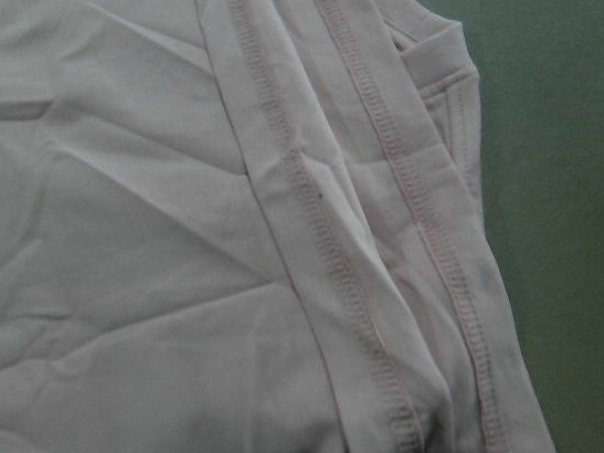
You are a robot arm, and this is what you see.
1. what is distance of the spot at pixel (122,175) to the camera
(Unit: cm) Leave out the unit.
18.3
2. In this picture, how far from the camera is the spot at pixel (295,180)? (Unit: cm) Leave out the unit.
18.0
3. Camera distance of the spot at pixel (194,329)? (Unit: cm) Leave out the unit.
16.7
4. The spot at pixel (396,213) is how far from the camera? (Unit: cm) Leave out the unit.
17.5
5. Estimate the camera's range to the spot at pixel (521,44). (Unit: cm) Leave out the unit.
19.3
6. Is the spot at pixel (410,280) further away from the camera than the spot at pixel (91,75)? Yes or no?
No.
